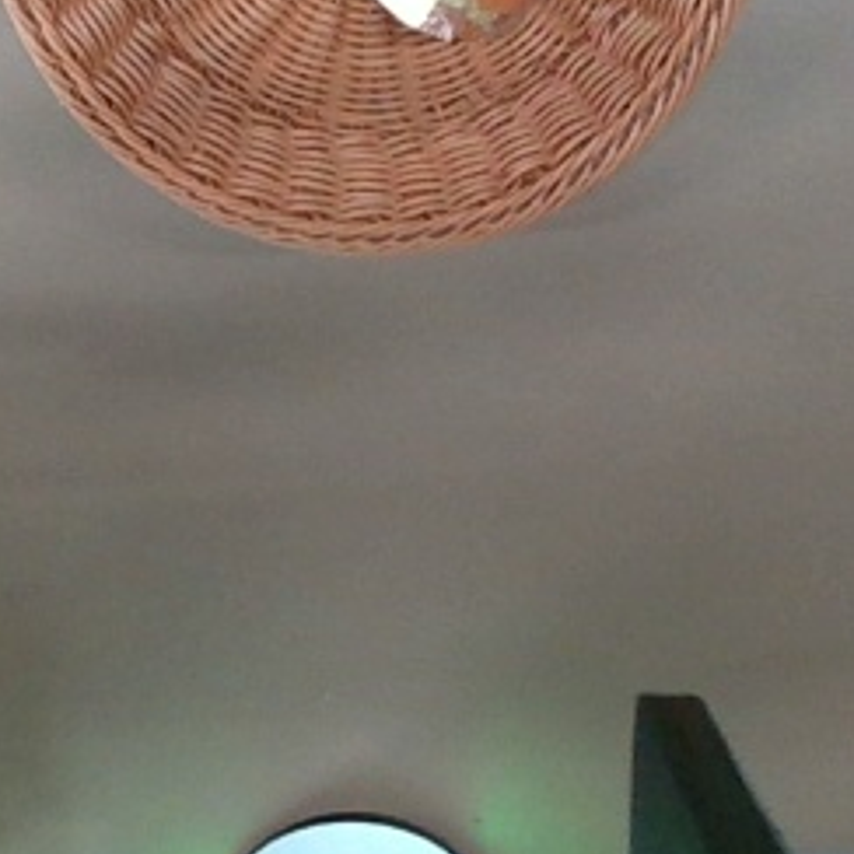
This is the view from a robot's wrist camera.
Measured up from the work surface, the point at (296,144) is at 0.8 inches.
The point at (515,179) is 1.8 inches above the work surface.
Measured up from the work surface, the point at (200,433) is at 0.0 inches.
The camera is 22.5 inches above the work surface.
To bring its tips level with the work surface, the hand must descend 17.3 inches.
